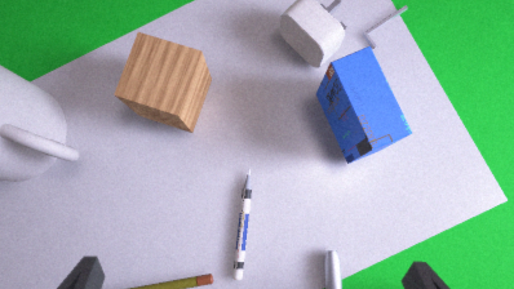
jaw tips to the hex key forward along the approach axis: 21.6 cm
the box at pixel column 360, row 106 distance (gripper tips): 13.9 cm
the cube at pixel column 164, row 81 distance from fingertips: 15.9 cm
